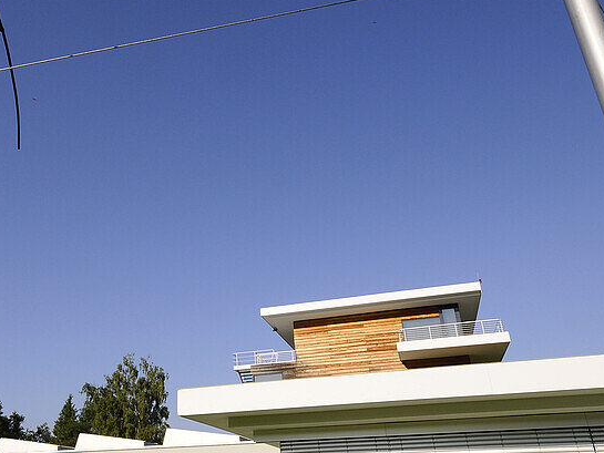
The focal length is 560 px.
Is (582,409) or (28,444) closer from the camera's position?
(582,409)

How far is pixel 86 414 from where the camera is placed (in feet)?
180

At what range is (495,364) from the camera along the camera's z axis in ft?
37.9

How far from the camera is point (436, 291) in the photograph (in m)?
20.4

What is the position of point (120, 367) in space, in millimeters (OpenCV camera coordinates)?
(-17584, 13615, 51299)

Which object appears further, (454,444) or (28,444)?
(28,444)

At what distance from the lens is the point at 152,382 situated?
5145 cm

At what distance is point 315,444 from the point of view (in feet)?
42.2

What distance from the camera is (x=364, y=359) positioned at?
68.2 feet

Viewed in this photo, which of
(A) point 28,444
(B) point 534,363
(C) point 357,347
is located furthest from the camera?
(A) point 28,444

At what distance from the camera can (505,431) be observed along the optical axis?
40.3 ft

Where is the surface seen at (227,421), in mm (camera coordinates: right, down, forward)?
(-1865, 4752, 13359)

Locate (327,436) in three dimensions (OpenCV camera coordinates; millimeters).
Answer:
(479, 4775, 12817)

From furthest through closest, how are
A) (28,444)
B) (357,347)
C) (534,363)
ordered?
(28,444) > (357,347) > (534,363)

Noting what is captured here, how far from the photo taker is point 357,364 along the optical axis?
20727mm

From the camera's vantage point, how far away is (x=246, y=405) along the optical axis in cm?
1233

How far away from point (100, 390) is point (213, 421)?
44.7 m

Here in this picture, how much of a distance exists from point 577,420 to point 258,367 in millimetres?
10926

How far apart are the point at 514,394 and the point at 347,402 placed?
312 centimetres

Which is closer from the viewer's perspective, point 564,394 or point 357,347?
point 564,394

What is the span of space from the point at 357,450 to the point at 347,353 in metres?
8.35

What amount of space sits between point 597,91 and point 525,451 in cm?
1008

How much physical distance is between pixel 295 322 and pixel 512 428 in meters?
10.6
